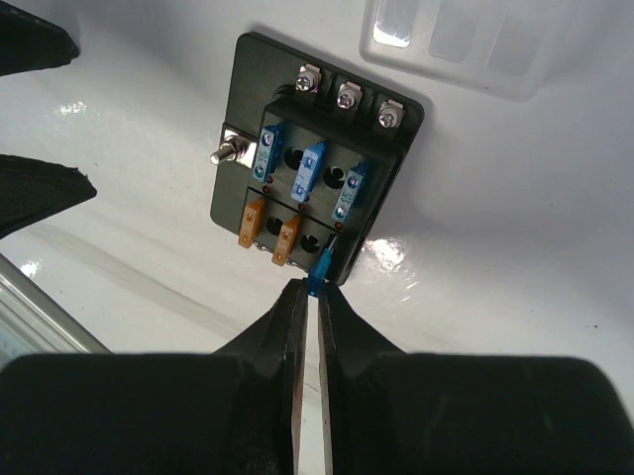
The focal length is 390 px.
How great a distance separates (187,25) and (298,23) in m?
0.05

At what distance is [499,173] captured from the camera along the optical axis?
0.13 metres

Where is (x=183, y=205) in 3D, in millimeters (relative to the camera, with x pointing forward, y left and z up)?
(195, 68, 18)

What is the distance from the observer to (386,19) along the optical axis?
0.387 ft

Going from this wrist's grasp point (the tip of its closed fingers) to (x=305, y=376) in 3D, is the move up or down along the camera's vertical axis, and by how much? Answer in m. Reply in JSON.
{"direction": "down", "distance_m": 0.017}

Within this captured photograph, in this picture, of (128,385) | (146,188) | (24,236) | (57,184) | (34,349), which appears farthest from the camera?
(34,349)

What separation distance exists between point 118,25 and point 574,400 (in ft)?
0.63

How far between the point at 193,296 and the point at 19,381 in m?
0.20

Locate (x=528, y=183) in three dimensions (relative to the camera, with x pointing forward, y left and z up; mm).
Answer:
(125, -67, 18)

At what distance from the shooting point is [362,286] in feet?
0.57

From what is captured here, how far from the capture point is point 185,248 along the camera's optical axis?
211 mm

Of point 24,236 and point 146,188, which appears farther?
point 24,236

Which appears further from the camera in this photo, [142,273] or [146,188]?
[142,273]

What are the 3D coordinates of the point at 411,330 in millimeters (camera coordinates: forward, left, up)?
(175, -41, -40)

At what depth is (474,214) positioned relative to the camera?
137 millimetres

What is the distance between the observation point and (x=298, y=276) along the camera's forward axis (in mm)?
188

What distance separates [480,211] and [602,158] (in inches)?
1.49

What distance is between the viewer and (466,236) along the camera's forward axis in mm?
143

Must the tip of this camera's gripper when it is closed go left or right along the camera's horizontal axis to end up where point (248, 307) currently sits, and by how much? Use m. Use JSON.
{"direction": "left", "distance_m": 0.034}

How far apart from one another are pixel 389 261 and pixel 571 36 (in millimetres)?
95

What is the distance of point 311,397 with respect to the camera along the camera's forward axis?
0.23 metres

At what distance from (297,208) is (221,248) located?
71 mm

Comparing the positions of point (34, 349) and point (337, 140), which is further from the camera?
point (34, 349)

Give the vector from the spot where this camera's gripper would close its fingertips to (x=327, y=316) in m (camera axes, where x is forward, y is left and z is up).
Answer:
(-0.047, -0.008, -0.002)

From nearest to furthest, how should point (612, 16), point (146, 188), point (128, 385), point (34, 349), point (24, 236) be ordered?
1. point (128, 385)
2. point (612, 16)
3. point (146, 188)
4. point (24, 236)
5. point (34, 349)

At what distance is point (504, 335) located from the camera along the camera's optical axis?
0.515ft

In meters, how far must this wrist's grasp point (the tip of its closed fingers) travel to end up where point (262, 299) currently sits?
0.06
